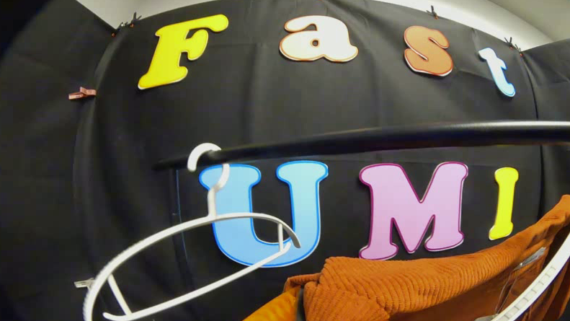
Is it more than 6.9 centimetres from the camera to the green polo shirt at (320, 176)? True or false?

I can't spot any green polo shirt.

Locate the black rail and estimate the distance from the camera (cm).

(398, 131), 14 centimetres

